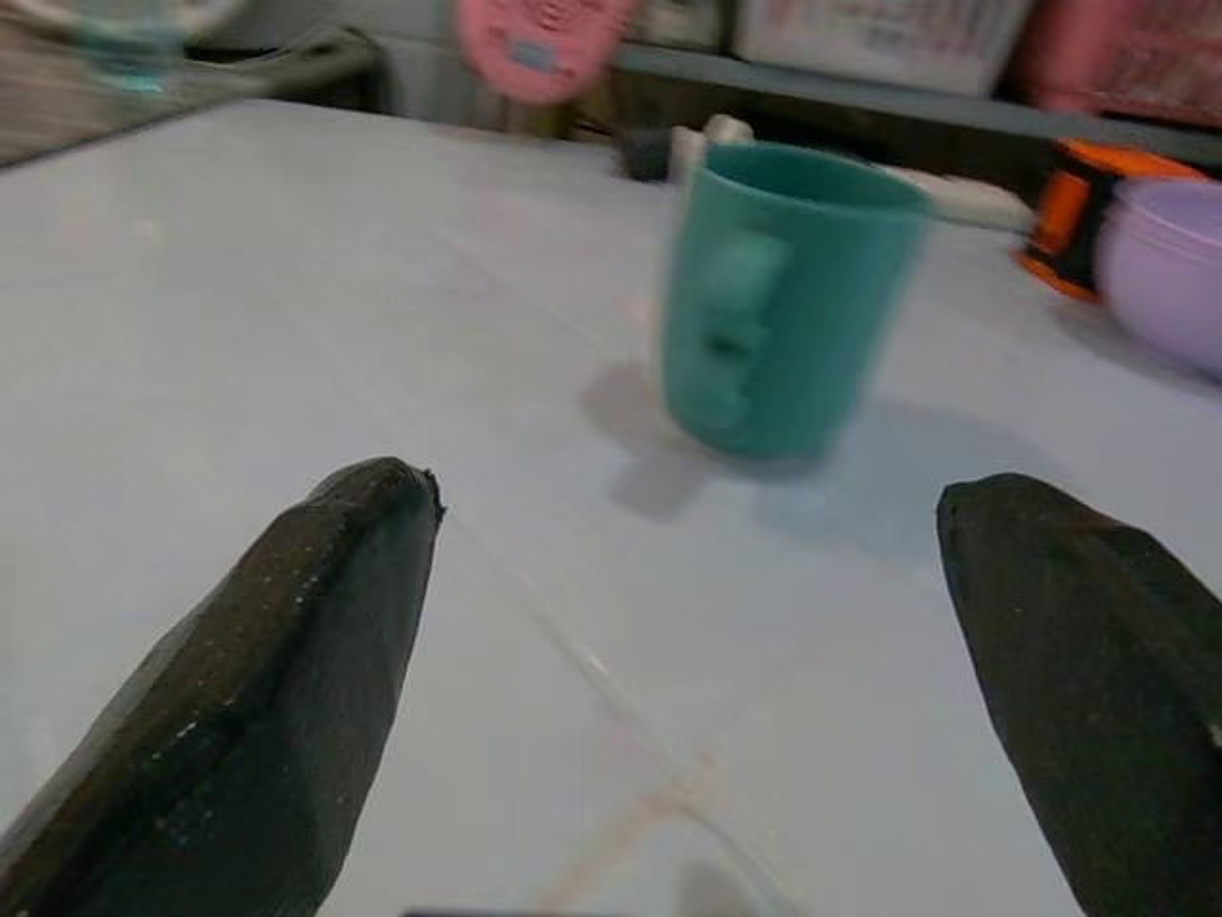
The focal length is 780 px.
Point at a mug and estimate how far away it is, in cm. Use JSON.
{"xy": [783, 298], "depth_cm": 23.0}
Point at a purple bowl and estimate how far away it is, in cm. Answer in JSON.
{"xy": [1165, 268], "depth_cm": 40.1}
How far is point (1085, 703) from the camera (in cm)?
7.1
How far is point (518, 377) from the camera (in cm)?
31.3
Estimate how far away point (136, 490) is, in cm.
22.4
